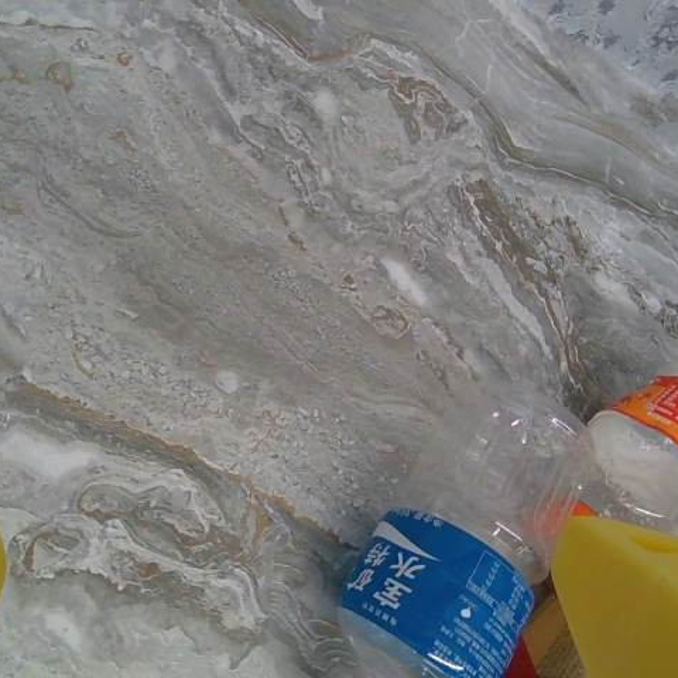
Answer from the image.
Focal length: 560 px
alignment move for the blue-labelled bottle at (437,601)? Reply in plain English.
To aim the arm at the blue-labelled bottle at (437,601), jog it 2 inches to the right and 4 inches down.

